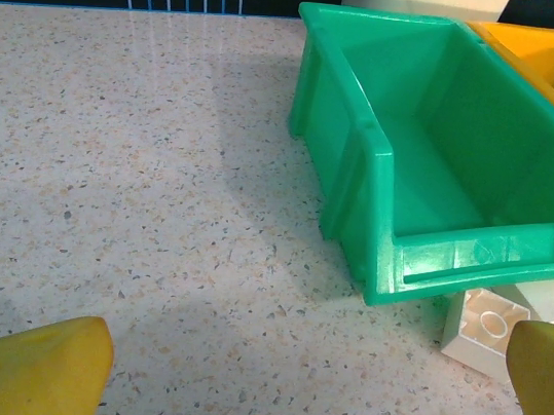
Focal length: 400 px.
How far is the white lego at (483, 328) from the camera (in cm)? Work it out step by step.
Actual size ≈ 3.6 cm
Opposite edges: (471, 366), (495, 294)
Apparent size = sqrt((495 - 471)^2 + (366 - 294)^2) = 76 px
Distance = focal length * actual size / apparent size = 400 * 3.6 / 76 = 18.9 cm
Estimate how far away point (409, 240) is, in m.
0.174
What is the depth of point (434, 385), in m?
0.179
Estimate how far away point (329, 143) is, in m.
0.231
